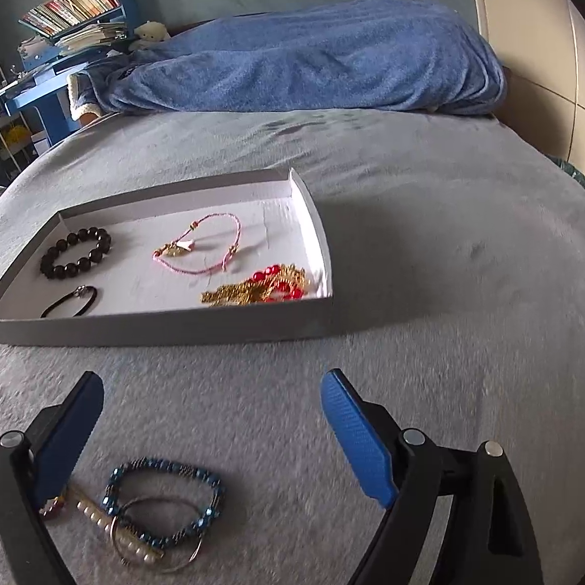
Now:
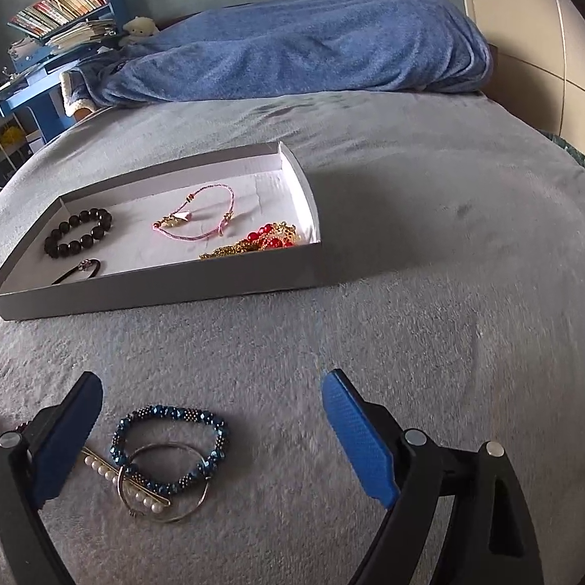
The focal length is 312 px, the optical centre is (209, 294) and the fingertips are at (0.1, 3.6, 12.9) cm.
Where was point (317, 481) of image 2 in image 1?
[310, 543]
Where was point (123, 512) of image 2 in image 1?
[115, 560]
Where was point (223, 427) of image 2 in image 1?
[219, 485]
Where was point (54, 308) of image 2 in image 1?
[47, 339]
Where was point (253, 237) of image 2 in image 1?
[259, 277]
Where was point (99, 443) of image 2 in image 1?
[92, 488]
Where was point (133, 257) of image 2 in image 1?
[131, 287]
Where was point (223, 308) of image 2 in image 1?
[224, 355]
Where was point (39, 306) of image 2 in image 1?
[31, 335]
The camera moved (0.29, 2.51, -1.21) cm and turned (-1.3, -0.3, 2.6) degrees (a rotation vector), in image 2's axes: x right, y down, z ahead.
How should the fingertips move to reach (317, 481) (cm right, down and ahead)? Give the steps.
In image 1: (310, 543)
Lens distortion: too large to triangulate
Depth by eye ≈ 12.2 cm
Right of the camera ≈ 5.1 cm
Down from the camera ≈ 8.9 cm
Offset = (right, down, depth) - fingertips = (5.1, 8.9, 12.2) - (0.1, 3.6, 12.9) = (5.0, 5.3, -0.7) cm
Between the fingers? no
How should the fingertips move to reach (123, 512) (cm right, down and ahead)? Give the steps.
In image 1: (115, 560)
Lens distortion: too large to triangulate
Depth by eye ≈ 13.0 cm
Right of the camera ≈ -4.5 cm
Down from the camera ≈ 11.5 cm
Offset = (right, down, depth) - fingertips = (-4.5, 11.5, 13.0) - (0.1, 3.6, 12.9) = (-4.6, 7.9, 0.1) cm
Between the fingers? no
